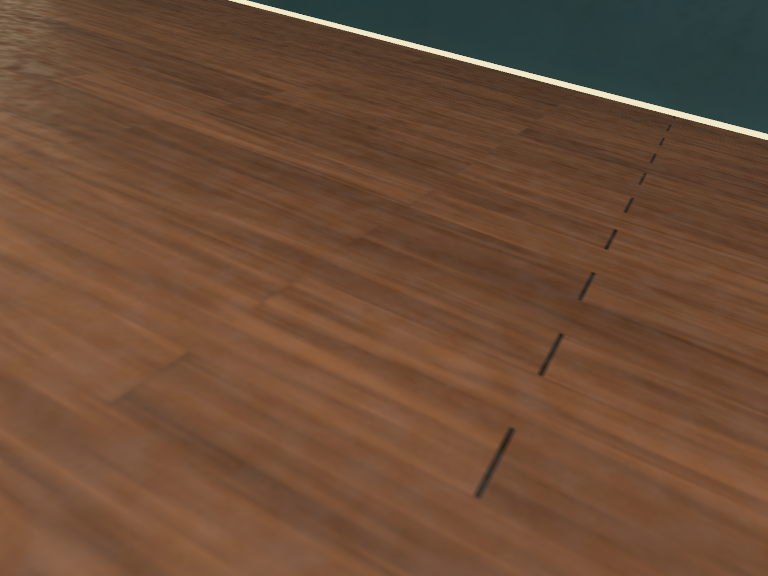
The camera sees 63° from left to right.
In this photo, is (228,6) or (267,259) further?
(228,6)

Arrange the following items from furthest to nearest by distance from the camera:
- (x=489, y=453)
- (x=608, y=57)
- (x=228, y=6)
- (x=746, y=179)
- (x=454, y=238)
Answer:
1. (x=228, y=6)
2. (x=608, y=57)
3. (x=746, y=179)
4. (x=454, y=238)
5. (x=489, y=453)

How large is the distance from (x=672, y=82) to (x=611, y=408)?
6.930ft

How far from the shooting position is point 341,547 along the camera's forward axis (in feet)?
1.777

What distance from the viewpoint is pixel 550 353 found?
33.56 inches

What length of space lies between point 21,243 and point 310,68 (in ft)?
4.658

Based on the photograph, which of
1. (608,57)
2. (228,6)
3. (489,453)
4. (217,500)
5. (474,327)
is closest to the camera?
(217,500)

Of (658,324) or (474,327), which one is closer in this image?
(474,327)

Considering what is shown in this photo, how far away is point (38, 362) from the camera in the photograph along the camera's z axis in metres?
0.679

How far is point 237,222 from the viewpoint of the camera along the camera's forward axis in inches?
40.96

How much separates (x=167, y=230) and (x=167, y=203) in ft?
0.332

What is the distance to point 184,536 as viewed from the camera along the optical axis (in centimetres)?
52.7

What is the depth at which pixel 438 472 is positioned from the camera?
0.634 metres

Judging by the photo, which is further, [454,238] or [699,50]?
[699,50]

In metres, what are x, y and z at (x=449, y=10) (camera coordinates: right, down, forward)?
(0.288, -1.220, 2.737)

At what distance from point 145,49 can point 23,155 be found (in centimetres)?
97.7

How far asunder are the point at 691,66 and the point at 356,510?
2429 mm

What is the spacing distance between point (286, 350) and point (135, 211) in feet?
1.412

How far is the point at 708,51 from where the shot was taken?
7.719ft

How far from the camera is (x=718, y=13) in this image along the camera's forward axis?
2292mm

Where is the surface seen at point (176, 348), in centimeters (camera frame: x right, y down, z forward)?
(-24.5, 7.2, 73.6)

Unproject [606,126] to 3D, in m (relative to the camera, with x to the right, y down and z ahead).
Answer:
(0.735, -0.534, 2.057)

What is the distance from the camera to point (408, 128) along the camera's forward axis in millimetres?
1673
